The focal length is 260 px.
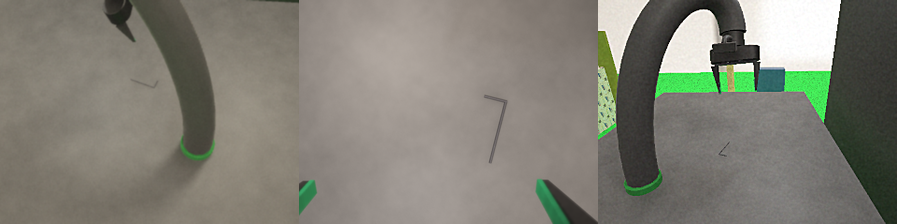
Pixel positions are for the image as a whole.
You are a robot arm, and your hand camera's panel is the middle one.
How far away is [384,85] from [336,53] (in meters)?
0.075

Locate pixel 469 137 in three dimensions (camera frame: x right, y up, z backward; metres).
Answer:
(0.025, -0.030, -0.309)

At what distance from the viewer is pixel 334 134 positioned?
0.325 m

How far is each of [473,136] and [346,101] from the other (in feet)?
0.540

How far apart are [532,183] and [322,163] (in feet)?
0.858

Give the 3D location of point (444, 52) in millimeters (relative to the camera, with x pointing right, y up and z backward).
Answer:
(-5, 74, -313)

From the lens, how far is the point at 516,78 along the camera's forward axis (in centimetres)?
30.5

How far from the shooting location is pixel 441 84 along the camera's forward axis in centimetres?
31.3

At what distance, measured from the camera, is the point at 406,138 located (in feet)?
1.039

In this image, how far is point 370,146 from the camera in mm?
321

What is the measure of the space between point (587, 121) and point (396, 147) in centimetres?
23.1

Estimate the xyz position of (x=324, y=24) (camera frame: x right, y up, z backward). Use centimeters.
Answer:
(-15.8, 11.1, -32.8)

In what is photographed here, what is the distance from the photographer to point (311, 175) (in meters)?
0.327

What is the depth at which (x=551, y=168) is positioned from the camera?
300 mm

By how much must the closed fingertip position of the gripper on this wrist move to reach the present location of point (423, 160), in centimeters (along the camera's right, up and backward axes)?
(-2.1, -2.4, -19.3)

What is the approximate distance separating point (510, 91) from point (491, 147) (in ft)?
0.233

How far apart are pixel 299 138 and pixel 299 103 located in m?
0.044

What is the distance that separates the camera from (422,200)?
1.030ft

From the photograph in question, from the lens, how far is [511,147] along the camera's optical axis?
0.305 metres
